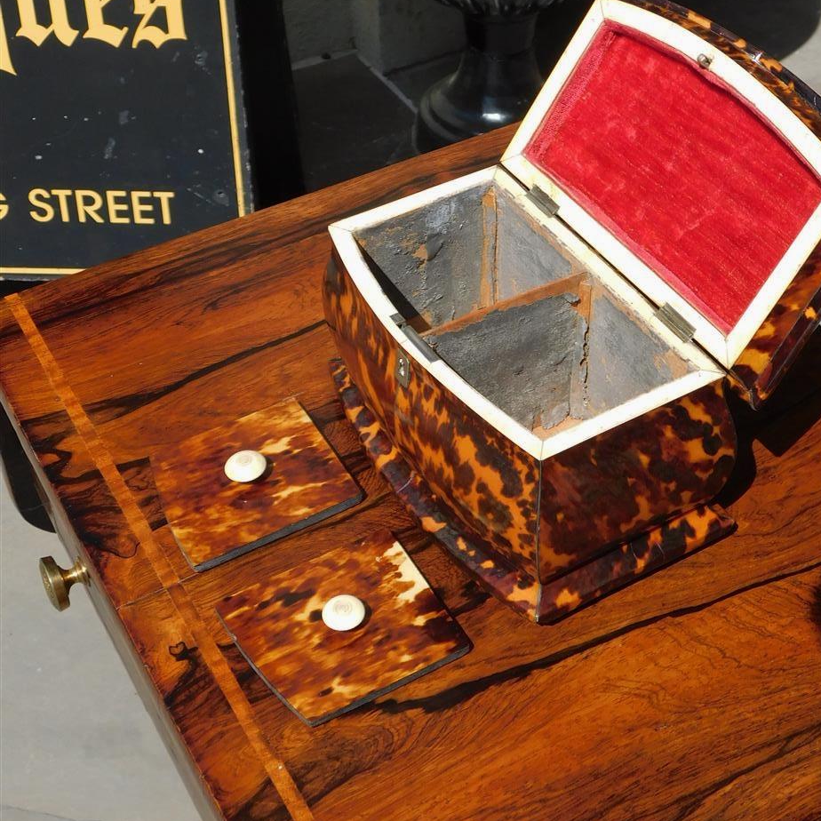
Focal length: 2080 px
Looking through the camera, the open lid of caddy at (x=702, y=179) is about 1042 millimetres away.
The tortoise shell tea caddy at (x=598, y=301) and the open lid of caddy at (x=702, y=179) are 89 millimetres apart.
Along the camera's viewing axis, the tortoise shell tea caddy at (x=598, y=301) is 1082 millimetres out.
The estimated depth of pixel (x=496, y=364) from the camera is 1102 millimetres.
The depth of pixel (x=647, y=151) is 1070 millimetres.
